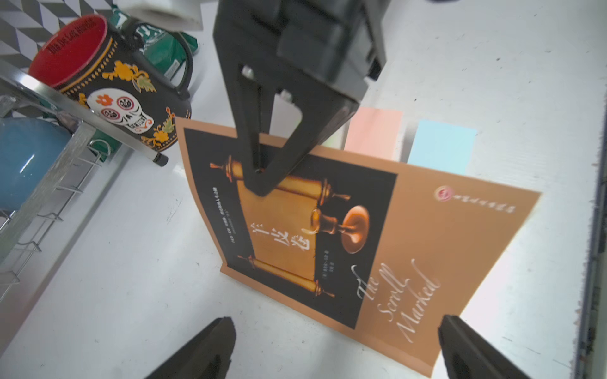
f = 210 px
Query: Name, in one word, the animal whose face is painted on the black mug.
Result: Skull
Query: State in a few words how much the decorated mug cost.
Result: Can't tell from the photo.
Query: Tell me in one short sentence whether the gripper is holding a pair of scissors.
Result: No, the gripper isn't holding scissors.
Query: How much greater is the camera distance to the spot at pixel x=159, y=191 than to the spot at pixel x=140, y=303?
Result: 4.2 centimeters
